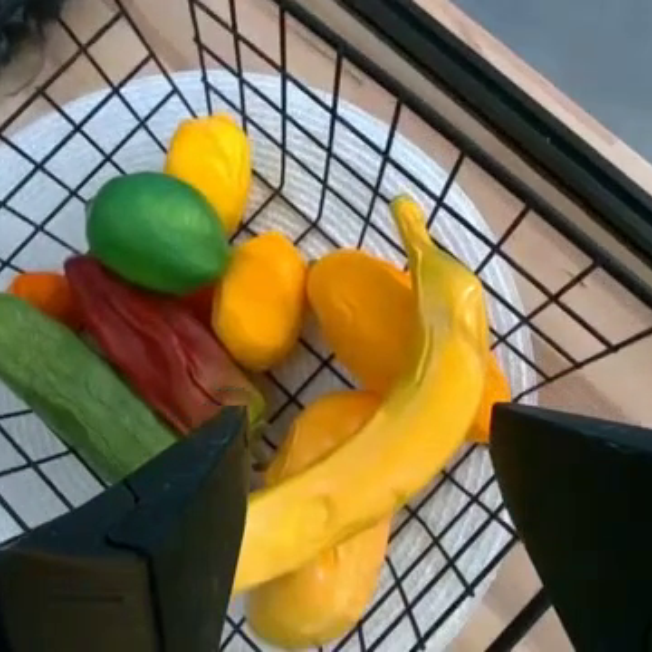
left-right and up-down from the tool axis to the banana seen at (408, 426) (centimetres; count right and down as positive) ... [2.4, 5.6]
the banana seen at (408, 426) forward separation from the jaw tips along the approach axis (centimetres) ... 9.7
